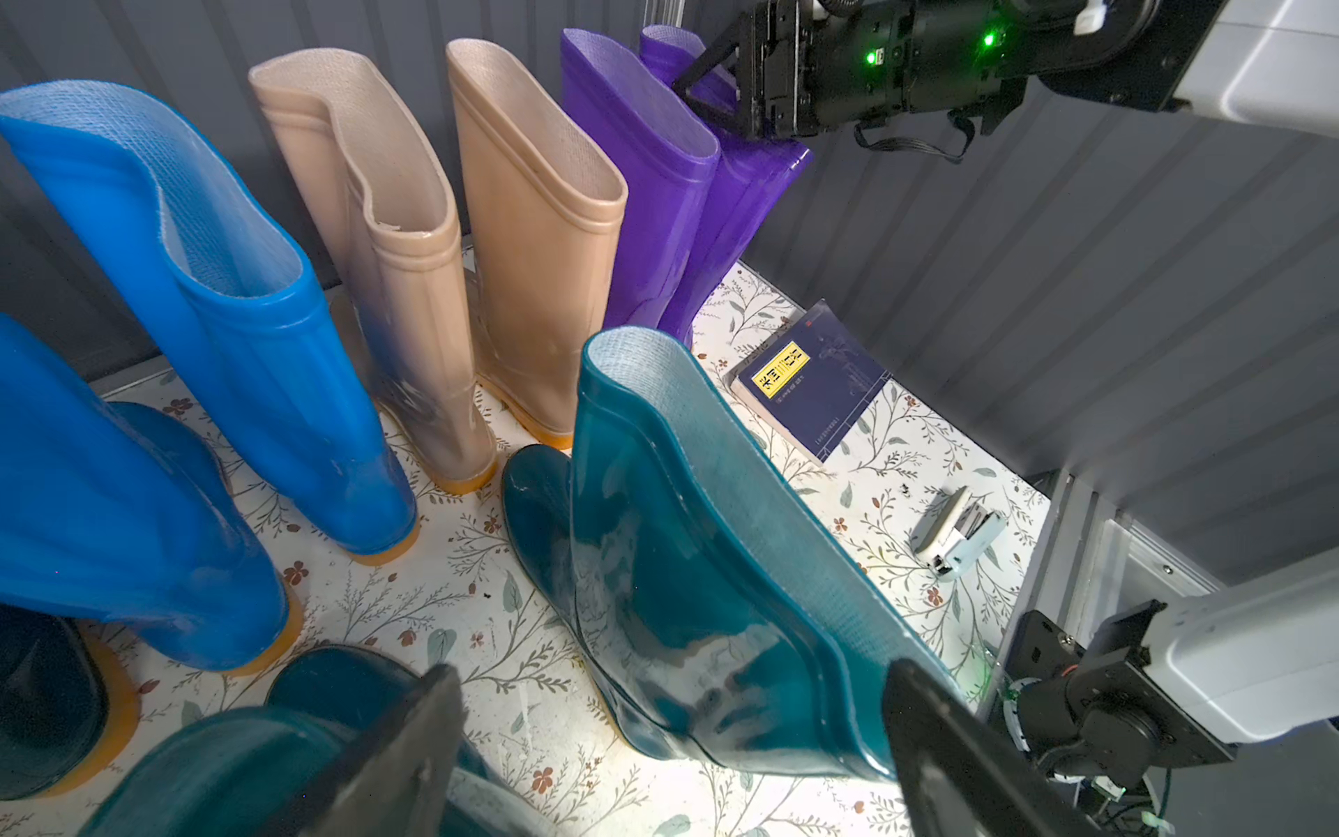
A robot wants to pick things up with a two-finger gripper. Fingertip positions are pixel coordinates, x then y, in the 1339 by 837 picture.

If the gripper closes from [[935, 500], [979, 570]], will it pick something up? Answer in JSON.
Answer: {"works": true}

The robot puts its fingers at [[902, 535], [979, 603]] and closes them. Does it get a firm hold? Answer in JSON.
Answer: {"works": false, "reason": "off_balance"}

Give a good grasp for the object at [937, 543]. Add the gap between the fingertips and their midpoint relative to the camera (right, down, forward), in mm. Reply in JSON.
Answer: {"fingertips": [[927, 512], [985, 565]], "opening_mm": 70, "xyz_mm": [297, 118, 486]}

